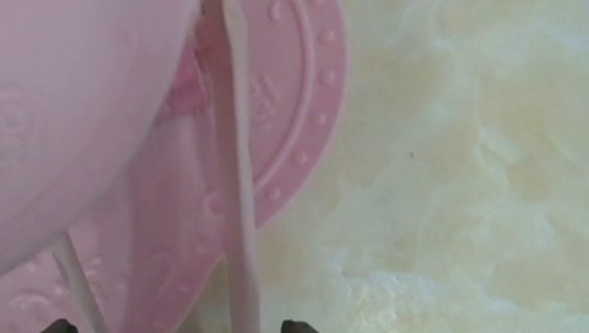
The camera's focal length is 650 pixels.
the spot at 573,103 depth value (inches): 8.7
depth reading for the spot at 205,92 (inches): 7.9
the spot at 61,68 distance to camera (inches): 3.8
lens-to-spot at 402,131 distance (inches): 8.5
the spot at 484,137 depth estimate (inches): 8.6
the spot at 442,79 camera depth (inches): 8.6
